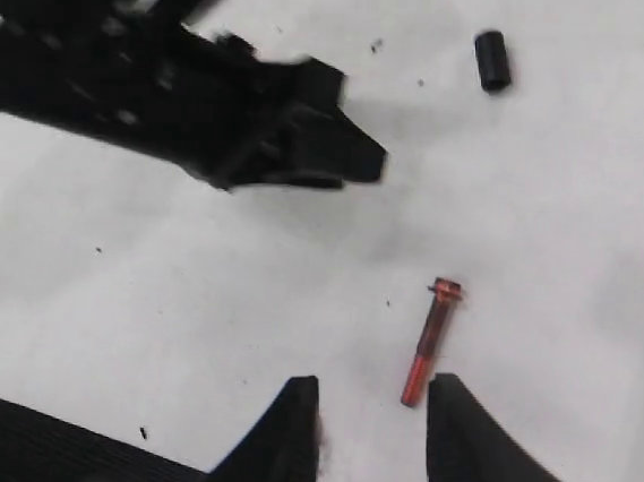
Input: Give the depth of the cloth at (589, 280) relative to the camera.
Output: approx. 288 mm
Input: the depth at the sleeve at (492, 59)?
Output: approx. 314 mm
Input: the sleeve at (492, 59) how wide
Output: approx. 17 mm
